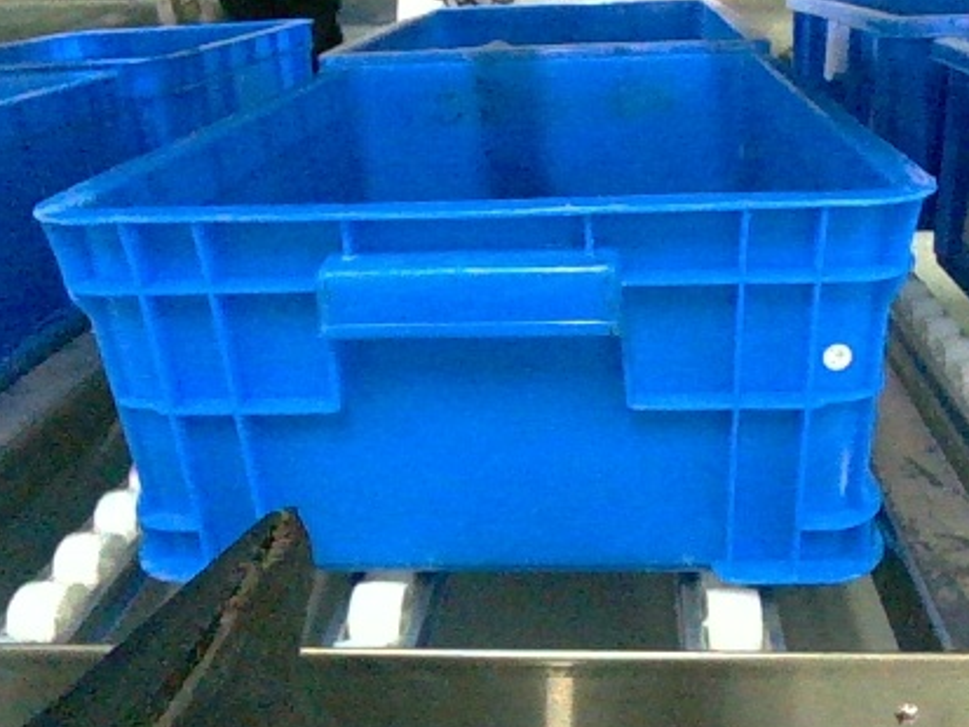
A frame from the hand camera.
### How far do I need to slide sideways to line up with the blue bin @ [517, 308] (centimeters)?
2.9 centimeters to the left

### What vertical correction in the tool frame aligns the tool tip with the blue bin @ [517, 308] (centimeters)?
7.1 centimeters down

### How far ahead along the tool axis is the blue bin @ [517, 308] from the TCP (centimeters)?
20.4 centimeters

